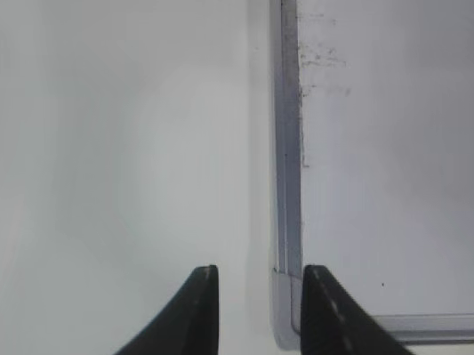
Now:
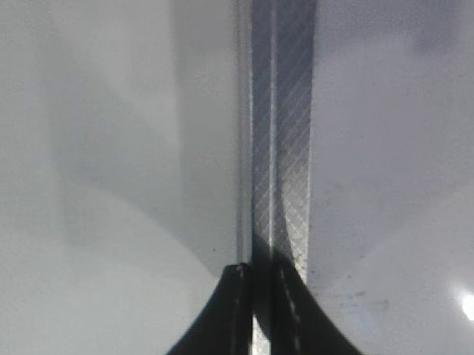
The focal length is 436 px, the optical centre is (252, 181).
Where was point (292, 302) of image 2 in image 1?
on the gripper
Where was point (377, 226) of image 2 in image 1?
[334, 7]
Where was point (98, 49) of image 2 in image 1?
out of view
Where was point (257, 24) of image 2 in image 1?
out of view
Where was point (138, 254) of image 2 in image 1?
[226, 14]
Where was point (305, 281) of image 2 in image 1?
[300, 30]
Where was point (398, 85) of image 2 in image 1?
out of view
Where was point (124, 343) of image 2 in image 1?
[216, 56]
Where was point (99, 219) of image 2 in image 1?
out of view
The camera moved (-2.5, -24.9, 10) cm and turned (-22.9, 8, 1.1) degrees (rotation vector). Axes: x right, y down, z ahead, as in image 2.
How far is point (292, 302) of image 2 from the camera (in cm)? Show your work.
In image 1: it moves with the camera, so can't triangulate
Depth ≈ 9.4 cm
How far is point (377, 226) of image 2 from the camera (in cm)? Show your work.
In image 1: (334, 7)
Lens distortion: small
Without the rotation = (334, 7) rotated by (22.9, -8, -1.1) degrees = (280, -245)
Shift in y = -245 - 226 = -471 px
Pixels from centre = -245 - 181 = -426 px
Depth = (focal length * move down - pixels from centre * move ahead) / shift = (436 * (-24.9) - (-426) * 10) / (-471) = (-10856.4 - (-4260)) / (-471) = -6596.4 / (-471) = 14.0 cm
